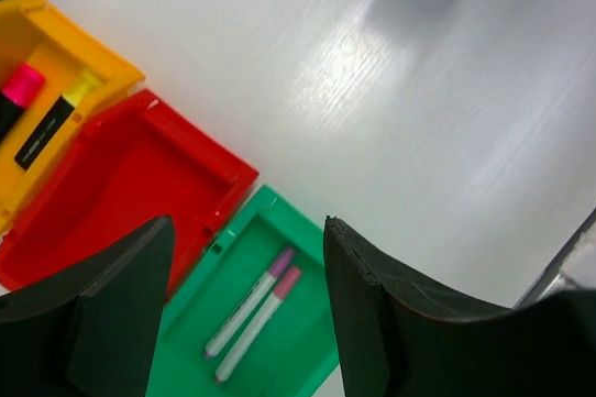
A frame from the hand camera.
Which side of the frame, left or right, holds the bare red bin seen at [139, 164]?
left
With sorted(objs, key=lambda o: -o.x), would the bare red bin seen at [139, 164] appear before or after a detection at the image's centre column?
after
